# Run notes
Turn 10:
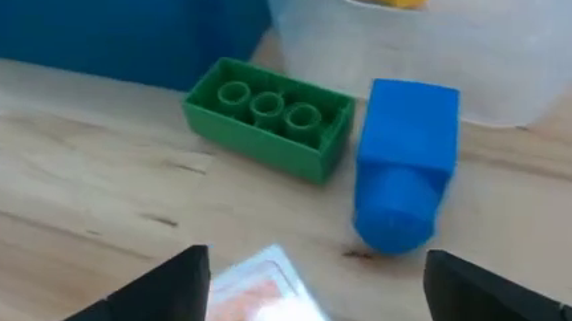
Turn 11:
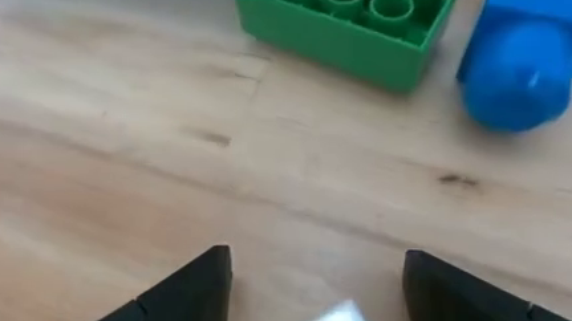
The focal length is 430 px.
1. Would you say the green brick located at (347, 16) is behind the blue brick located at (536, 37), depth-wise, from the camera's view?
yes
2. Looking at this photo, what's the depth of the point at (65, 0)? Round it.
roughly 18 cm
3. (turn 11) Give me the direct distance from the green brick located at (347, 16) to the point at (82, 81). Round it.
roughly 10 cm
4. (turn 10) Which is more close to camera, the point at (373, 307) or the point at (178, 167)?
the point at (373, 307)
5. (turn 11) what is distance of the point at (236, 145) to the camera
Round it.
roughly 14 cm
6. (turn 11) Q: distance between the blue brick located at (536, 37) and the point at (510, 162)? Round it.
roughly 4 cm
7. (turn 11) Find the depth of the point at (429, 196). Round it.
roughly 13 cm
